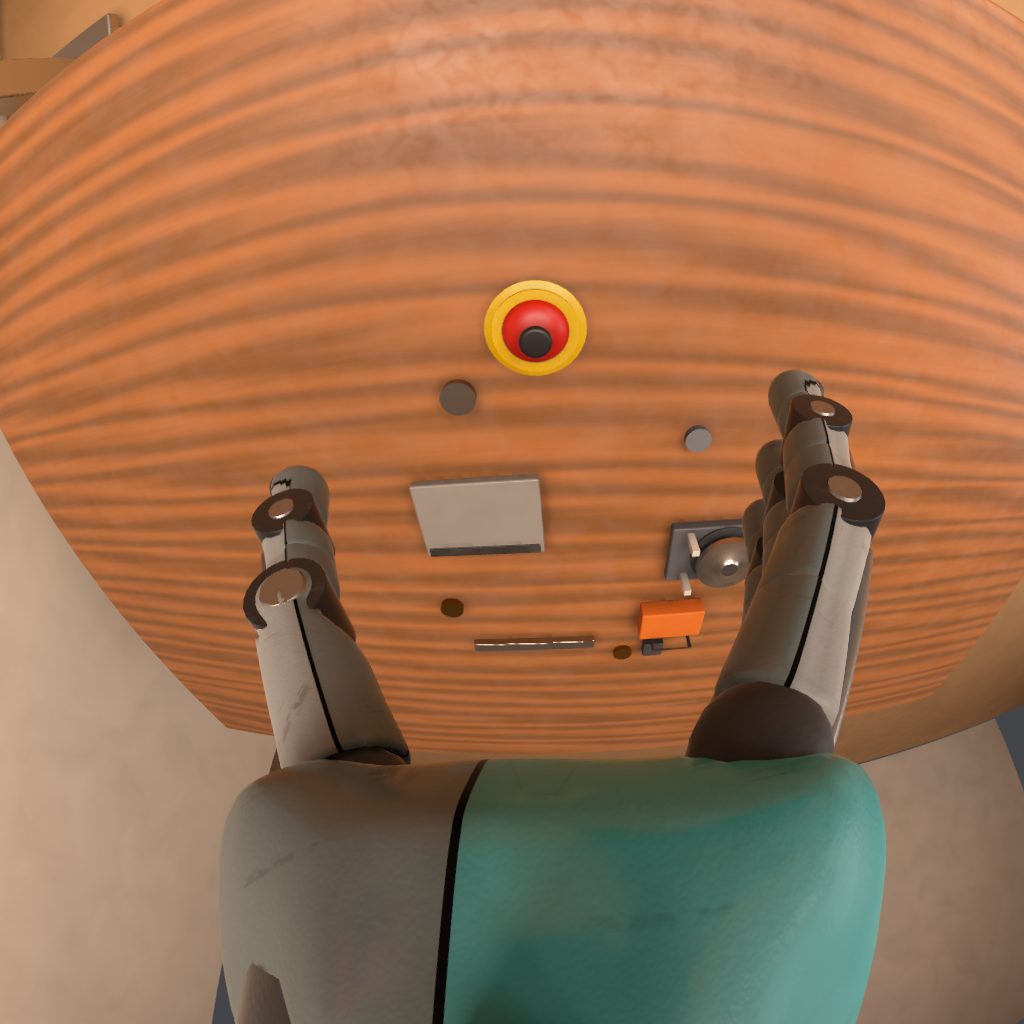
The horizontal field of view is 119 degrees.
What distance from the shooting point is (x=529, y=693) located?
923 mm

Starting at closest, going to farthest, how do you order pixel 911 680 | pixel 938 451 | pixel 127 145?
1. pixel 127 145
2. pixel 938 451
3. pixel 911 680

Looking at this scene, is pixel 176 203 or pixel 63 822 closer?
pixel 176 203

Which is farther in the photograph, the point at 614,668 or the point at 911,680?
the point at 911,680

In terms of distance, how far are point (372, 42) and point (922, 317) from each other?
65.8 centimetres

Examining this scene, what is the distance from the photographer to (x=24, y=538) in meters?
1.056

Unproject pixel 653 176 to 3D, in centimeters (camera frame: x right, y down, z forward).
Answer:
(13.1, -31.0, 37.2)

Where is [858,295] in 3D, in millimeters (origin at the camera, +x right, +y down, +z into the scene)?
(383, -239, 416)

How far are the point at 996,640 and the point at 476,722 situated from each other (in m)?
3.648

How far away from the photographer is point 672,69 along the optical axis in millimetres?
300

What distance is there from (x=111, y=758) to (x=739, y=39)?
2.434 metres

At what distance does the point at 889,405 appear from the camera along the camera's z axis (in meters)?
0.495

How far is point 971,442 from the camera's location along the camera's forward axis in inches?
20.09

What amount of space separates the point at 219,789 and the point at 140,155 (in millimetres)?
2568

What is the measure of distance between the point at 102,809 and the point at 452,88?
7.408 ft

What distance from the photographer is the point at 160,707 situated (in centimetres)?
162.5

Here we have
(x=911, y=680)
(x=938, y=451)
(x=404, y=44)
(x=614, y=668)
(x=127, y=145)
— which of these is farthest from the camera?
(x=911, y=680)

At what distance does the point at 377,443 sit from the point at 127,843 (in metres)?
2.043

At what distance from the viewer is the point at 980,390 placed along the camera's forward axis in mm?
457

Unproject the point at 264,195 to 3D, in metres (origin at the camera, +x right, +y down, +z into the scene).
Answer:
(-0.250, -0.319, 0.385)

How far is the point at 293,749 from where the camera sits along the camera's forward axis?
0.196 feet

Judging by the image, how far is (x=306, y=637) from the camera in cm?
7.5

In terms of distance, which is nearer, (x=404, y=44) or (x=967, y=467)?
(x=404, y=44)
